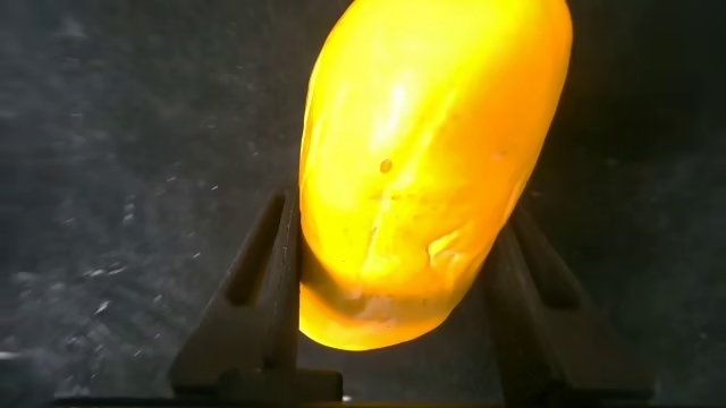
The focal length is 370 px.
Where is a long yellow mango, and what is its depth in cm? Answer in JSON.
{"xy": [437, 79], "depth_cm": 7.8}
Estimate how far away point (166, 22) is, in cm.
11.9
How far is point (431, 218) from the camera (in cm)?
9.2
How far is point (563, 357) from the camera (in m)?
0.075
